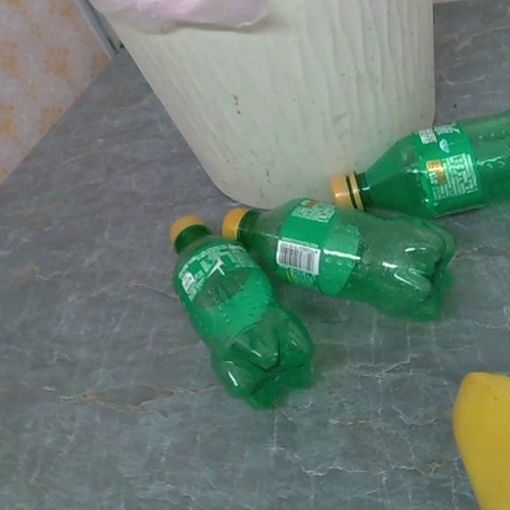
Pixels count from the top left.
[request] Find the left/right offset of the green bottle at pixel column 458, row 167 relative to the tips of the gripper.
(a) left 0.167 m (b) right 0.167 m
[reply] (b)
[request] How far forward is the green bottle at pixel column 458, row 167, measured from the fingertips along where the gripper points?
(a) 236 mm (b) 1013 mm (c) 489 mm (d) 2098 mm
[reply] (a)
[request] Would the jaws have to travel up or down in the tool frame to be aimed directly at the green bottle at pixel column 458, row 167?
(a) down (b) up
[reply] (a)
